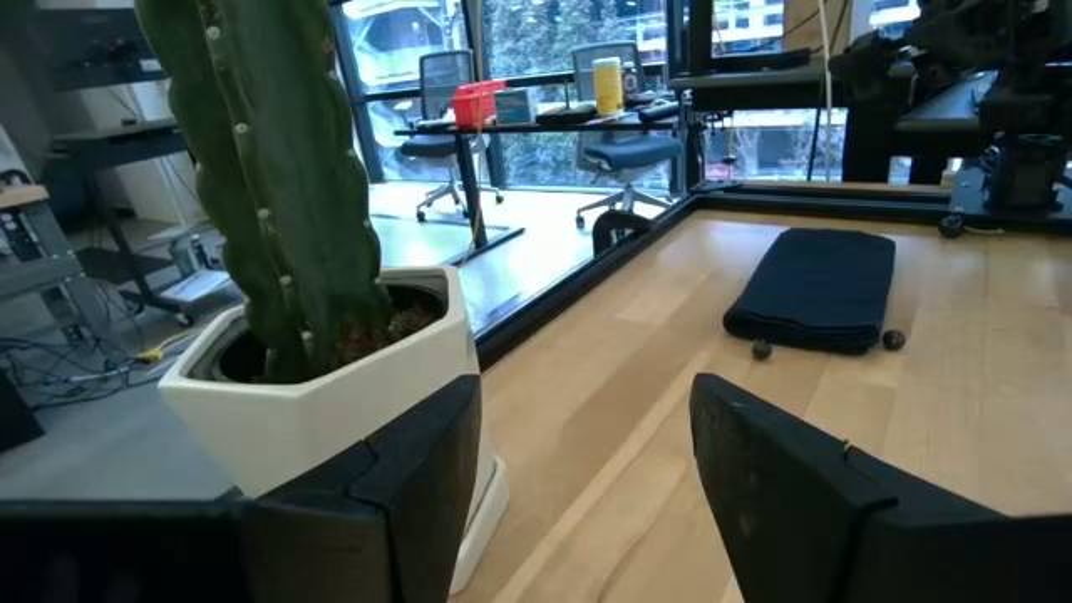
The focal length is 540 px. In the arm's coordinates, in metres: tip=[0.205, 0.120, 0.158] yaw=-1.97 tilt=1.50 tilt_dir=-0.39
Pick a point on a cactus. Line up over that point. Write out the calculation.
Cactus: pixel (243, 51)
Going straight down, the gripper lands: below the image
Gap right in the image ≈ -0.110 m
Gap up in the image ≈ 0.121 m
Image right, in the arm's axes = (cos(yaw), sin(yaw)) = (cos(-1.97), sin(-1.97)) = (-0.389, -0.921)
Image up, in the arm's axes = (-sin(yaw), cos(yaw)) = (0.921, -0.389)
Move = gap right × image right + gap up × image up = -0.110 × (-0.389, -0.921) + 0.121 × (0.921, -0.389) = (0.154, 0.054) m
New position = tip + move = (0.205, 0.120) + (0.154, 0.054) = (0.359, 0.174) m
Distance to move = √(0.154² + 0.054²) = 0.163 m
Lined up already (within 0.02 m)? 0.163 ≥ 0.02, so no
